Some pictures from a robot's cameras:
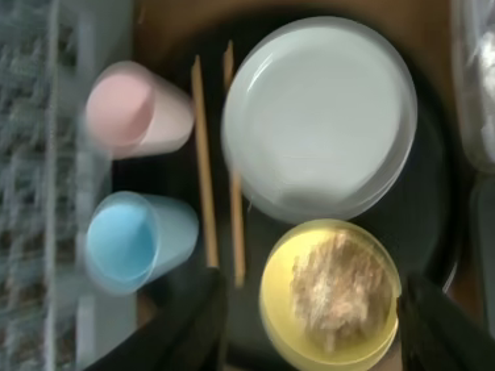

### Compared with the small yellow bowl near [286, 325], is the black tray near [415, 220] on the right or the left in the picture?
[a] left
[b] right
[b] right

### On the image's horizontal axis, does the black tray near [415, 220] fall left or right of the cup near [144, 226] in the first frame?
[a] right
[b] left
[a] right

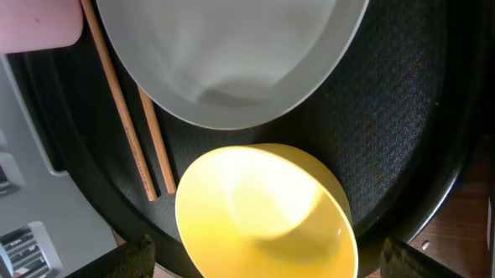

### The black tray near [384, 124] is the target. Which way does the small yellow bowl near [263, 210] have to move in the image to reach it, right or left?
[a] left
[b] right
[b] right

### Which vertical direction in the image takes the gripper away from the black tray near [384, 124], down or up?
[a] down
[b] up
[a] down

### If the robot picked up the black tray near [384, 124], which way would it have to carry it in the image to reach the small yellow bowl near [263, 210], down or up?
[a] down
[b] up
[a] down

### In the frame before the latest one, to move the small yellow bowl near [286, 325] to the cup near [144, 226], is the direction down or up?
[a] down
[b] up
[b] up

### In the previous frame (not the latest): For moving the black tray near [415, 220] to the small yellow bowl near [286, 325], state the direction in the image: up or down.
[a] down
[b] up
[a] down

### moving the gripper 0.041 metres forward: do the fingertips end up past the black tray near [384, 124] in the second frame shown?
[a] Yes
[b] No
[b] No

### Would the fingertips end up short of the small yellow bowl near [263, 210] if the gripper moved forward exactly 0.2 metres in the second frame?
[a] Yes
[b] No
[b] No

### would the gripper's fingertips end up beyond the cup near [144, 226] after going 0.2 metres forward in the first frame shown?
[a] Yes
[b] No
[b] No

